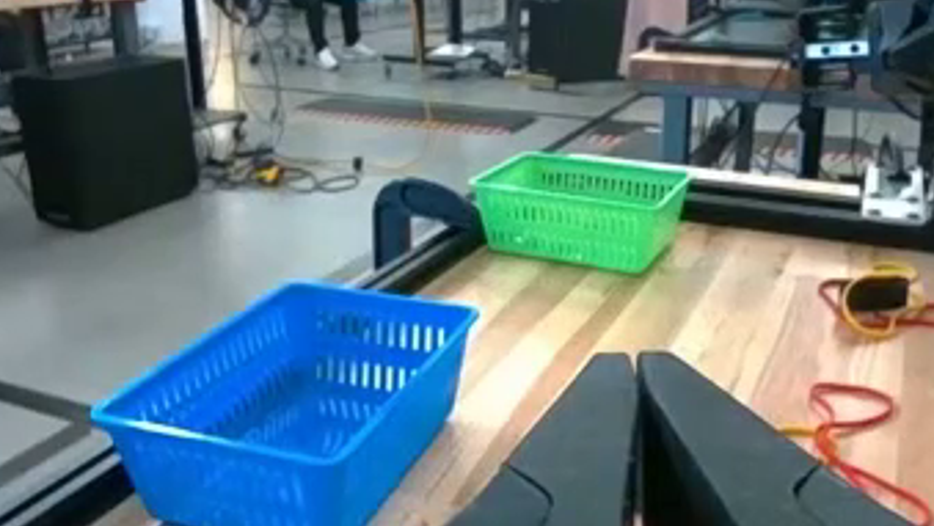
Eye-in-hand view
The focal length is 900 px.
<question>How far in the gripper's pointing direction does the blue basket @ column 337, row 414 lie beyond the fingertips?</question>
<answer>~30.9 centimetres.</answer>
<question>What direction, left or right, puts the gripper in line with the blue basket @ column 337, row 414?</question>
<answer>Left.</answer>
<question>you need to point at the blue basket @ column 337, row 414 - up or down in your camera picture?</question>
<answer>Down.</answer>
